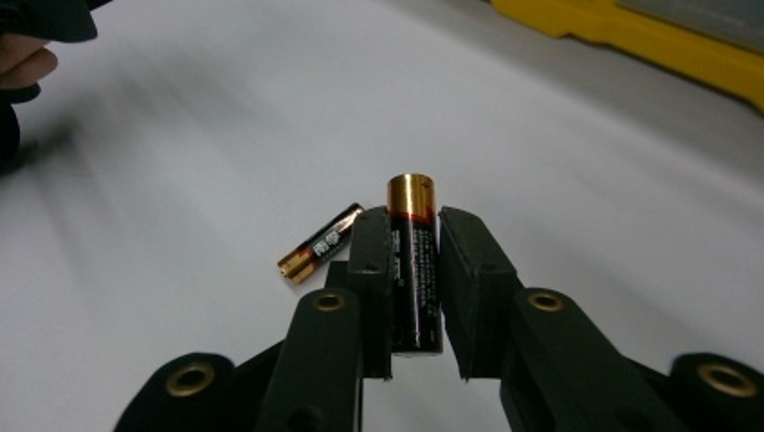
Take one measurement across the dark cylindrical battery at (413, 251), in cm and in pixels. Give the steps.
Actual size ≈ 4.0 cm
Endpoints: (410, 175), (417, 353)
Size in the image = √((417 − 410)² + (353 − 175)²) = 178 px
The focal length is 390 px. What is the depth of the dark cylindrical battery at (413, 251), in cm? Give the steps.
Depth = focal length × actual size / size in the image = 390 × 4.0 / 178 = 8.8 cm
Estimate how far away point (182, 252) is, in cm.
20.7
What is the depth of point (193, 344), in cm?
17.9
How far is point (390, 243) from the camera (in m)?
0.082
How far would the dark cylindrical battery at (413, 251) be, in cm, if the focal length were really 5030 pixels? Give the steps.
Depth = focal length × actual size / size in the image = 5030 × 4.0 / 178 = 113.0 cm
